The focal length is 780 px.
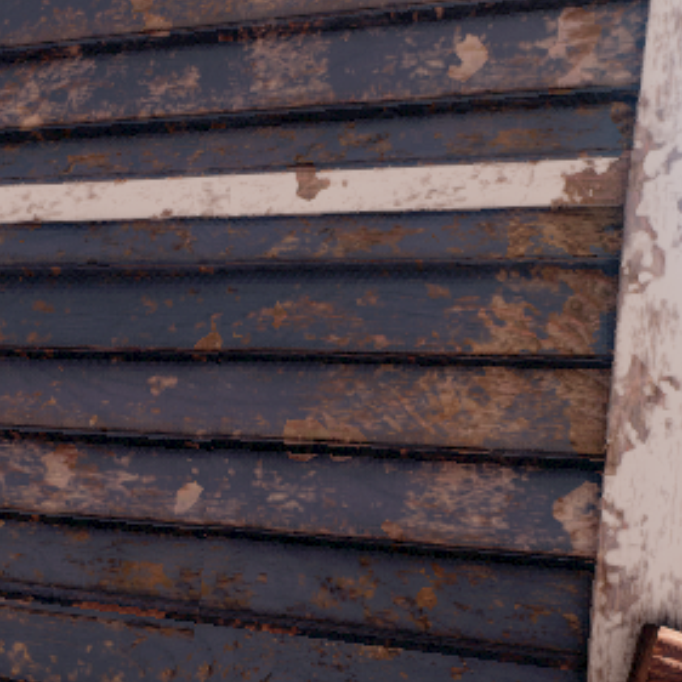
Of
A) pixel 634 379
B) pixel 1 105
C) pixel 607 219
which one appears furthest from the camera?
pixel 1 105

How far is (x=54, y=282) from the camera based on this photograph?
203 centimetres

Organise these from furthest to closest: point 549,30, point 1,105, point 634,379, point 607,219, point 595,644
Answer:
1. point 1,105
2. point 549,30
3. point 607,219
4. point 634,379
5. point 595,644

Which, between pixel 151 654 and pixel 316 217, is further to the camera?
pixel 316 217

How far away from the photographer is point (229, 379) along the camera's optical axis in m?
1.89

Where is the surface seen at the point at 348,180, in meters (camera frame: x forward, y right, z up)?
(1.93, 0.01, 0.35)

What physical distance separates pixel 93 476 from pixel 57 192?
74cm

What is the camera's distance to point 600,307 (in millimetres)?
1778

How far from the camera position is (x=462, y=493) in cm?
173

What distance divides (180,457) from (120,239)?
0.58m

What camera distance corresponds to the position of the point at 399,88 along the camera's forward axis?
1.96 metres

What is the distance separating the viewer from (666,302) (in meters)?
1.73

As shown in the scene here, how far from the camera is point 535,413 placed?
174 cm

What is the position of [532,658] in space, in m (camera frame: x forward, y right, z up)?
(1.62, 0.41, -0.68)

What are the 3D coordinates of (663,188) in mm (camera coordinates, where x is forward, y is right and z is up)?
(1786, 646, 288)

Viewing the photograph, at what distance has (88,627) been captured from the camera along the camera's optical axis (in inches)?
70.3

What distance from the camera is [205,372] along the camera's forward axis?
1.90 m

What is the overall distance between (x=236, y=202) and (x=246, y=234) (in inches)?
3.1

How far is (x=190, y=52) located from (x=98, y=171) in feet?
1.20

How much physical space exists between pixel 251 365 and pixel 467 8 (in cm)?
92

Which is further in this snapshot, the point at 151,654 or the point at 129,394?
the point at 129,394

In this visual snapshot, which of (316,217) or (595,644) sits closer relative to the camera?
(595,644)

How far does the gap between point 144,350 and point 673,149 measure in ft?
4.02
